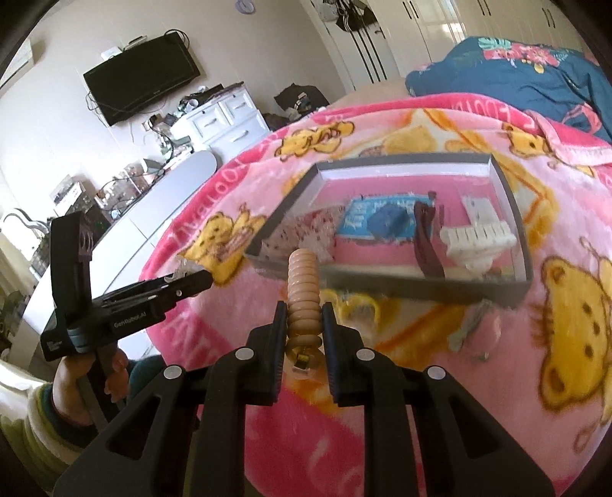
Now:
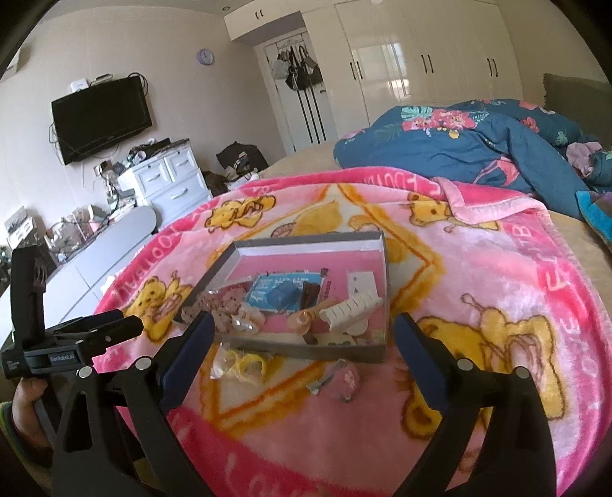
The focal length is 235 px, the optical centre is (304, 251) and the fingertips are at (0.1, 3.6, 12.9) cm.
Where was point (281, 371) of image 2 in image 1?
[398, 319]
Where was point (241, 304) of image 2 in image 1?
[336, 231]
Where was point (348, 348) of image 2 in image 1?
[484, 286]
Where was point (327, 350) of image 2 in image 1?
[459, 287]
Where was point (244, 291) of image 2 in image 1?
[339, 214]
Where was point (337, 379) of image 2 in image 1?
[485, 328]
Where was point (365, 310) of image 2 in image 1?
[493, 240]
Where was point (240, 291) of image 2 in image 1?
[336, 212]
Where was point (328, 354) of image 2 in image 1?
[458, 295]
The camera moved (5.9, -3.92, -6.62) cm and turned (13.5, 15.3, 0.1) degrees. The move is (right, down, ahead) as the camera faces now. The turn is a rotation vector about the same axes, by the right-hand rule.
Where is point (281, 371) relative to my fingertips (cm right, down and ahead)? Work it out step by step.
Match in image 1: (398, 319)
Lens distortion: too large to triangulate
Estimated depth ~ 25.1 cm
Right of the camera ~ -2.7 cm
Down from the camera ~ 14.2 cm
From the fingertips = (right, down, depth) - fingertips = (-2.7, 14.2, 25.1) - (0.1, 3.6, 12.9) = (-2.8, 10.6, 12.2) cm
Would the fingertips close on that exact spot? no
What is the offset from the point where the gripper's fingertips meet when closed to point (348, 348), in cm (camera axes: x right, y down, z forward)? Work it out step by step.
Match in image 1: (484, 286)
Lens distortion: too large to triangulate
Estimated depth ~ 22.6 cm
Right of the camera ~ 4.6 cm
Down from the camera ~ 10.1 cm
From the fingertips = (right, down, depth) - fingertips = (4.6, 10.1, 22.6) - (0.1, 3.6, 12.9) = (4.5, 6.5, 9.7) cm
Would the fingertips close on that exact spot? no
